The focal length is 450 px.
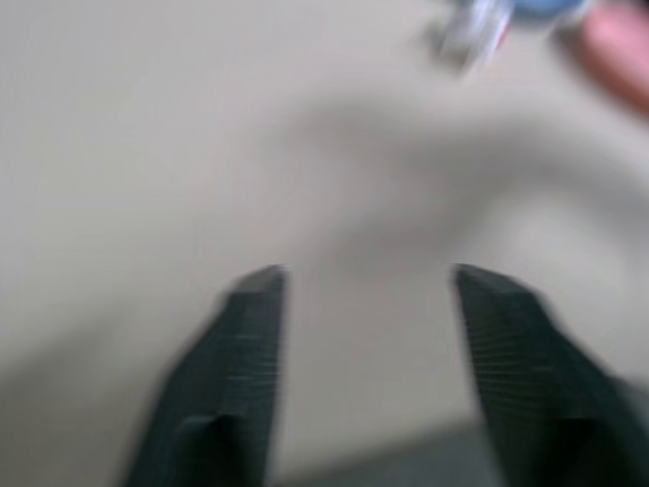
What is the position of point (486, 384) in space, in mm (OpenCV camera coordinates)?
(31, 27, 85)

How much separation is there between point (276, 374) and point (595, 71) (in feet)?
1.467

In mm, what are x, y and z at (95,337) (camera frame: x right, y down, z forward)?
(-77, 32, 149)

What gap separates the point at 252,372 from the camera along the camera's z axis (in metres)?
0.071

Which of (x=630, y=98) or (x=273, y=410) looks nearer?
(x=273, y=410)

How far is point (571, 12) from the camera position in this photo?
45.5cm

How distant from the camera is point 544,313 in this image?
75 millimetres

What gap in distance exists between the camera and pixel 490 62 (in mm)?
368

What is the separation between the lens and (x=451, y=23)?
0.342 metres

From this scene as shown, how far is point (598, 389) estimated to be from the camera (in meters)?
0.064

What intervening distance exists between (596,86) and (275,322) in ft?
1.449

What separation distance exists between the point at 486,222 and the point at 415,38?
0.614ft

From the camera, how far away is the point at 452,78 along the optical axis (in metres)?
0.334

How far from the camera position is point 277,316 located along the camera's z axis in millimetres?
90

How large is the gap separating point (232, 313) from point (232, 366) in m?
0.012

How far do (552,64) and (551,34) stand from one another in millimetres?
69

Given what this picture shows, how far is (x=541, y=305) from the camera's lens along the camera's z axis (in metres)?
0.078

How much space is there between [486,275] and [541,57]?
0.395m

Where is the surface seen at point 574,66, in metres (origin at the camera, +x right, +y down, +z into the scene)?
(0.239, -0.170, 0.417)
